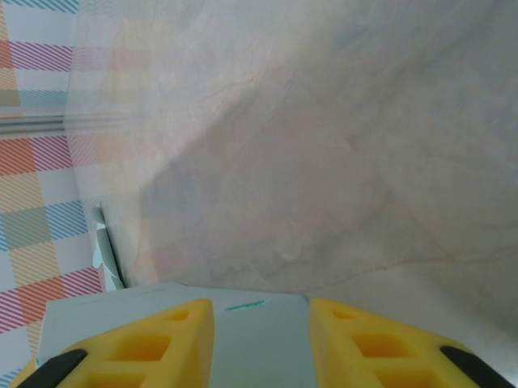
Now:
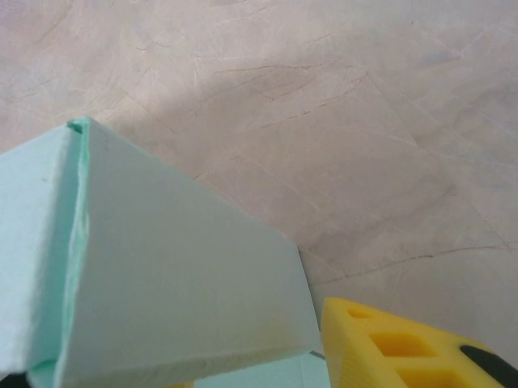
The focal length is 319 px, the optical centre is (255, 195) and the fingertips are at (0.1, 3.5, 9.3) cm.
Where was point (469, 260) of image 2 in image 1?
[417, 273]
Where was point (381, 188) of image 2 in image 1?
[333, 200]
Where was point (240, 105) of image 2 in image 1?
[222, 130]
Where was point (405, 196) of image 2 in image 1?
[353, 206]
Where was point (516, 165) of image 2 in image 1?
[447, 159]
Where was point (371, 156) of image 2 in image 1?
[318, 166]
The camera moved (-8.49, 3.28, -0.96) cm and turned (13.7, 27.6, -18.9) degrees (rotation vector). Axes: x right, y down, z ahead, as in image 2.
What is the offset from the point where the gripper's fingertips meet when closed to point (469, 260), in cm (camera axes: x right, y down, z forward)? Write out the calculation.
Match in image 1: (417, 273)
Lens distortion: small
Without the rotation = (417, 273) rotated by (-13.7, -27.6, 18.9) degrees = (215, 373)
Disparity in x = 215 - 469 = -254 px
Pixels from centre = 215 - 255 = -40 px
Depth = (focal length * move right - pixels from centre * move ahead) / disparity = (319 * (-8.49) - (-40) * (-0.96)) / (-254) = (-2708.31 - 38.4) / (-254) = -2746.71 / (-254) = 10.8 cm
Right of the camera = (x - centre x) * depth / focal length = (469 - 255) * 10.8 / 319 = 7.2 cm
Down from the camera = (y - centre y) * depth / focal length = (260 - 195) * 10.8 / 319 = 2.2 cm
Offset = (right, down, depth) - fingertips = (7.2, 2.2, 10.8) - (0.1, 3.5, 9.3) = (7.1, -1.3, 1.5) cm
Between the fingers? no
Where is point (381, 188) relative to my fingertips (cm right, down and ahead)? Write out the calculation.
Match in image 1: (333, 200)
Lens distortion: small
Without the rotation = (333, 200) rotated by (-13.7, -27.6, 18.9) degrees = (159, 278)
Disparity in x = 159 - 381 = -222 px
Pixels from centre = 159 - 255 = -96 px
Depth = (focal length * move right - pixels from centre * move ahead) / disparity = (319 * (-8.49) - (-96) * (-0.96)) / (-222) = (-2708.31 - 92.16) / (-222) = -2800.47 / (-222) = 12.6 cm
Right of the camera = (x - centre x) * depth / focal length = (381 - 255) * 12.6 / 319 = 5.0 cm
Down from the camera = (y - centre y) * depth / focal length = (188 - 195) * 12.6 / 319 = -0.3 cm
Offset = (right, down, depth) - fingertips = (5.0, -0.3, 12.6) - (0.1, 3.5, 9.3) = (4.9, -3.8, 3.3) cm
Between the fingers? no
